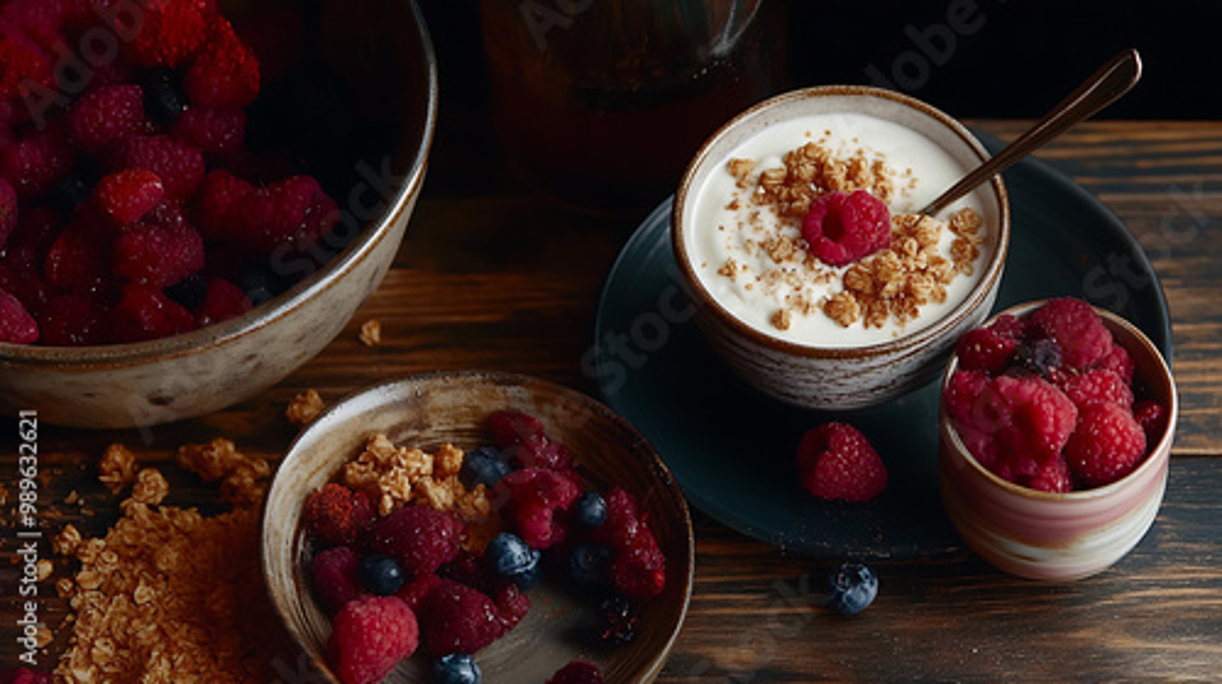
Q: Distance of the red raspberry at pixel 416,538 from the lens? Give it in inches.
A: 23.5 inches.
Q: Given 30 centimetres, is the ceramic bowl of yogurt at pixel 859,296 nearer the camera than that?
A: No.
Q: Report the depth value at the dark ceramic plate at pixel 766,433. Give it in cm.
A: 63.9 centimetres.
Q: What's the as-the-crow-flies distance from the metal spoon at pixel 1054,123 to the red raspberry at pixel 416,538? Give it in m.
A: 0.207 metres.
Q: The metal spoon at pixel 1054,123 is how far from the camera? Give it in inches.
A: 23.9 inches.
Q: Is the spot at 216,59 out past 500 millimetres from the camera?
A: Yes.
